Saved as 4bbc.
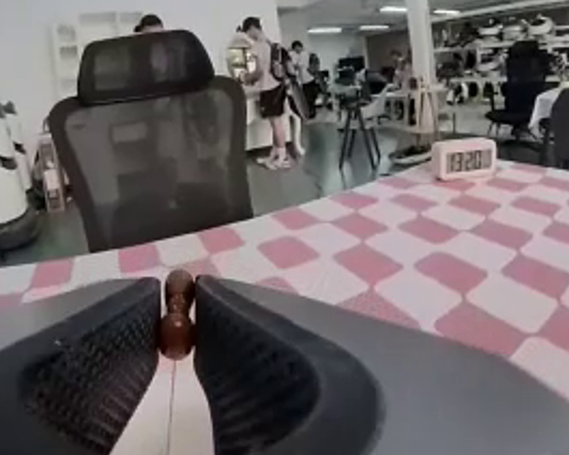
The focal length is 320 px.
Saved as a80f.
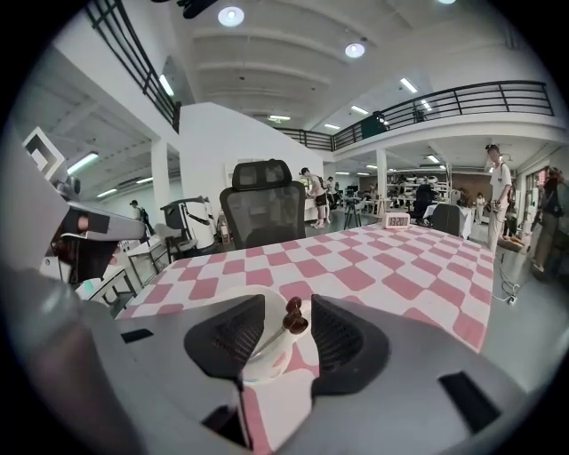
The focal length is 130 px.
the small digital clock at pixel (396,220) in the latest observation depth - 0.6 m.
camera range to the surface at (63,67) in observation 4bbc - 2.4 m.
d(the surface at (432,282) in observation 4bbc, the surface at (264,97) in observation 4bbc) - 3.7 m.
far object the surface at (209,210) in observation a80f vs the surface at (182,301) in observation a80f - The surface at (209,210) in observation a80f.
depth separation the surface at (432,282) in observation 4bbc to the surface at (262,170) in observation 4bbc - 3.5 m.
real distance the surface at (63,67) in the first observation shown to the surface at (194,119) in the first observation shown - 2.8 m.
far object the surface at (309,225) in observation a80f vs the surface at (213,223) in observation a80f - The surface at (309,225) in observation a80f.
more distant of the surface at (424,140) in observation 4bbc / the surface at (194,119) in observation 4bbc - The surface at (424,140) in observation 4bbc.
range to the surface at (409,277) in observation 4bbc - 0.5 m.
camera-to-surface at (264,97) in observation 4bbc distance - 3.7 m.
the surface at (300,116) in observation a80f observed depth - 5.8 m.
